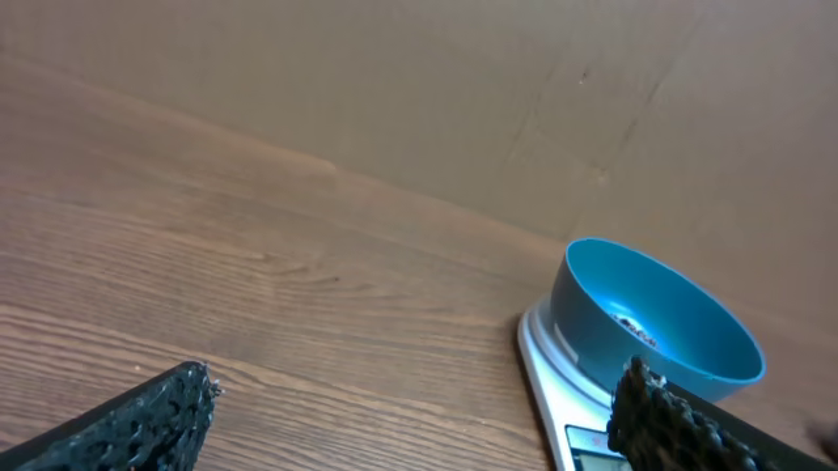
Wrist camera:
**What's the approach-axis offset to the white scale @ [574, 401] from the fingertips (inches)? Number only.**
6.7

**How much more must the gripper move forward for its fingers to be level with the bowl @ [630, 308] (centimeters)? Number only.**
28.1

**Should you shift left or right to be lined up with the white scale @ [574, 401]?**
right

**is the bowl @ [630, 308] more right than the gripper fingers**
Yes.

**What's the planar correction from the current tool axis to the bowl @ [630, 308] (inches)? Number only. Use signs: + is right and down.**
(8.3, 7.1)

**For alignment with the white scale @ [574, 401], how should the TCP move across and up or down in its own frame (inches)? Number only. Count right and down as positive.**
(4.7, 7.4)

